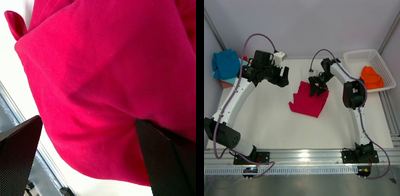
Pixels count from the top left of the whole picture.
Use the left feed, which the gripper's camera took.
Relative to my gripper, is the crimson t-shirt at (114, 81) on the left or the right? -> right
